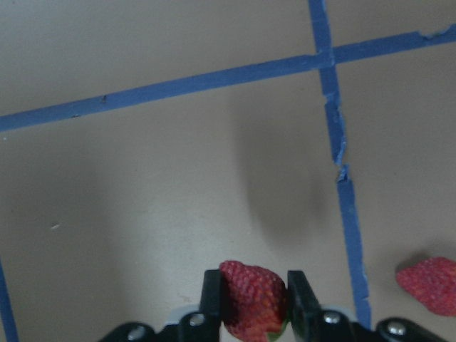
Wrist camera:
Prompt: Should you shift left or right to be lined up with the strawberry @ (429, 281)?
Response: right

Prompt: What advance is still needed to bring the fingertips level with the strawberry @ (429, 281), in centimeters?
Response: 1.6 centimeters

